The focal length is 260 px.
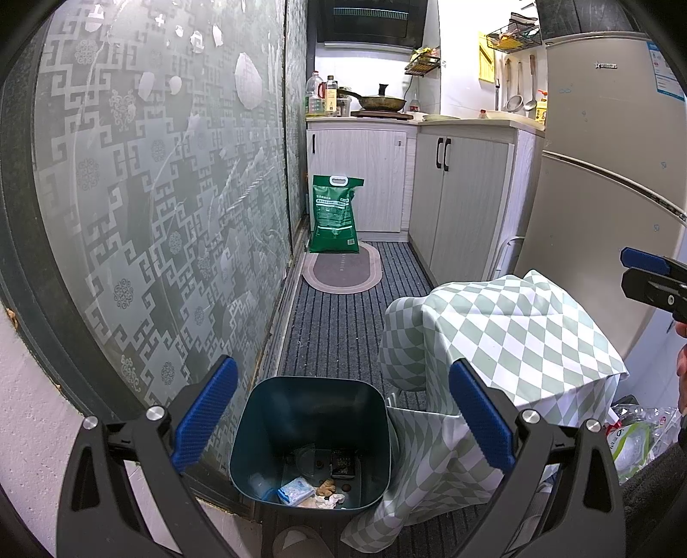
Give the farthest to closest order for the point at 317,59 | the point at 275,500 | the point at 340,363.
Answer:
the point at 317,59 > the point at 340,363 > the point at 275,500

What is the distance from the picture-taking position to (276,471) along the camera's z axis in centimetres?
46.1

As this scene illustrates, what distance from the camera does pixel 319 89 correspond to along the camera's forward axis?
3.637 feet

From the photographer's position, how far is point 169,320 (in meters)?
0.271

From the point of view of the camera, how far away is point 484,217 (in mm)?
655

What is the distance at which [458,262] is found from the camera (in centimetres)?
85.2

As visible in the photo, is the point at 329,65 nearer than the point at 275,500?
No

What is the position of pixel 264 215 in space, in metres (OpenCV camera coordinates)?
(-0.208, -0.188, 0.682)

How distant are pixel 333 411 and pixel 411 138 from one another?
133.0 centimetres

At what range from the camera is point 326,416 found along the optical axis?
46.9cm

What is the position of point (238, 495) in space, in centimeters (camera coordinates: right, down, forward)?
(-19.3, 39.8, 35.0)

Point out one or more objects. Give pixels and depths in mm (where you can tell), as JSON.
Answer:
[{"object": "green bag", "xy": [335, 214], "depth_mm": 1356}, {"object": "patterned frosted glass door", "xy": [164, 214]}, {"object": "dark wrapper", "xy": [341, 464], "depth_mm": 510}, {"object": "oval mat", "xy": [341, 273], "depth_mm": 1242}, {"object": "blue packet", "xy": [296, 490], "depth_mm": 437}, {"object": "fridge", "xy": [609, 193]}]

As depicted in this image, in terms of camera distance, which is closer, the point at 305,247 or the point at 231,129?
the point at 231,129

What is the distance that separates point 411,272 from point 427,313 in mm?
992

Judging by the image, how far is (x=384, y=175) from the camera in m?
1.345

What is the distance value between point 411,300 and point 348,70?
1786 millimetres

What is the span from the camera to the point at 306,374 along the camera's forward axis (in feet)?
2.499

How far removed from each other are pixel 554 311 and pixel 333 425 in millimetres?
460
